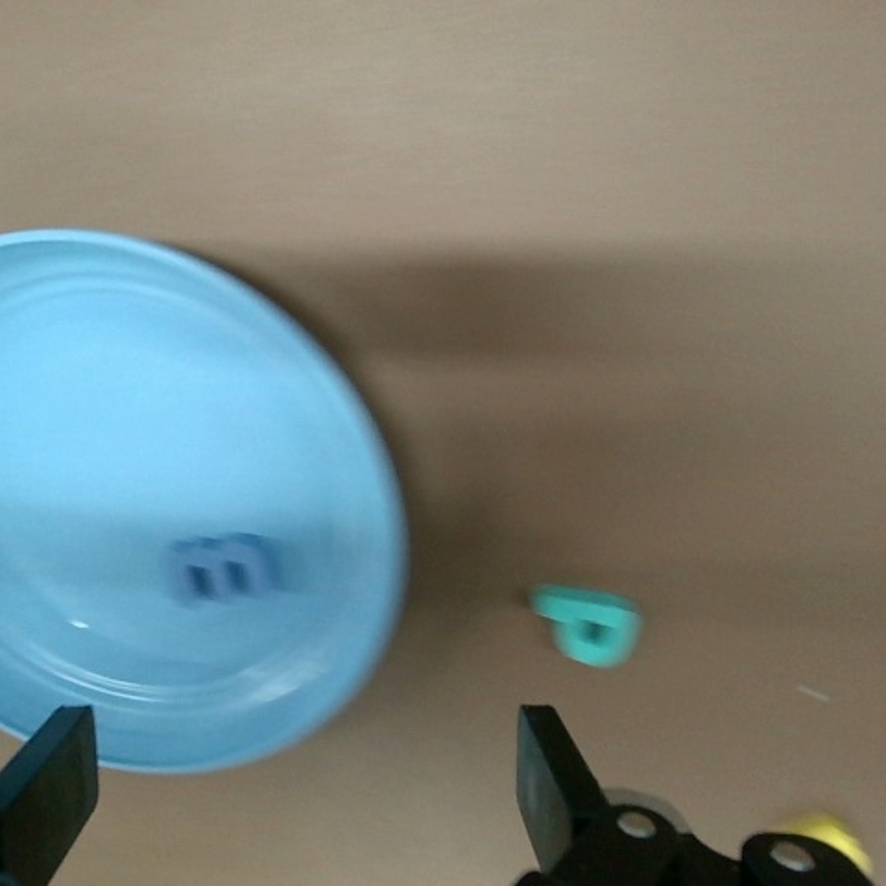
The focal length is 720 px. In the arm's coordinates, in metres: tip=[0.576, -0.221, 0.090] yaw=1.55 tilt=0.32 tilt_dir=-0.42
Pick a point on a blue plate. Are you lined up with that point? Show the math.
Blue plate: pixel (109, 488)
Spot straight below the gripper: (352, 553)
Offset right in the picture ≈ -0.088 m
Offset up in the picture ≈ 0.013 m
Picture right, in the arm's axes = (cos(yaw), sin(yaw)) = (cos(1.55), sin(1.55)) = (0.021, 1.000)
Picture up, in the arm's axes = (-sin(yaw), cos(yaw)) = (-1.000, 0.021)
Move = offset right · picture right + offset up · picture up = -0.088 · (0.021, 1.000) + 0.013 · (-1.000, 0.021) = (-0.015, -0.088) m
New position = tip + move = (0.576, -0.221) + (-0.015, -0.088) = (0.561, -0.309) m
Distance to move = √((-0.015)² + (-0.088)²) = 0.089 m
Lined up (within 0.02 m)? 0.089 ≥ 0.02, so no
